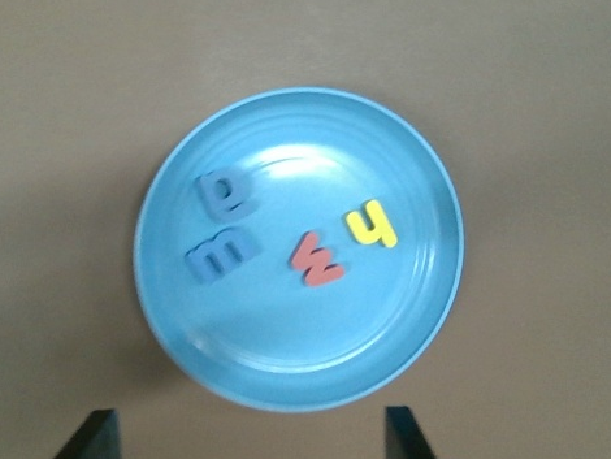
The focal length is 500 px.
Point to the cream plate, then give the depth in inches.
Not found.
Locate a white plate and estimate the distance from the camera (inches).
Not visible.
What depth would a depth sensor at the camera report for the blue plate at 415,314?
12.8 inches.
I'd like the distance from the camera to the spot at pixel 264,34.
11.7 inches.
